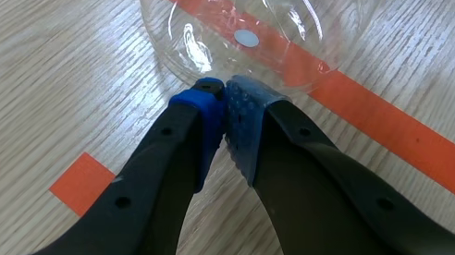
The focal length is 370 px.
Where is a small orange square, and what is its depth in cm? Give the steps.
Pixel: (79, 187)
Endpoints: (65, 203), (99, 163)
Size in the image = √((99 - 65)² + (203 - 163)²) = 52 px
True size ≈ 1.9 cm
Depth = focal length × true size / size in the image = 370 × 1.9 / 52 = 13.5 cm
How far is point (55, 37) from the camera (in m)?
0.177
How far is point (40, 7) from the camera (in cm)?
18.7
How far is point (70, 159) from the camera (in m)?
0.147
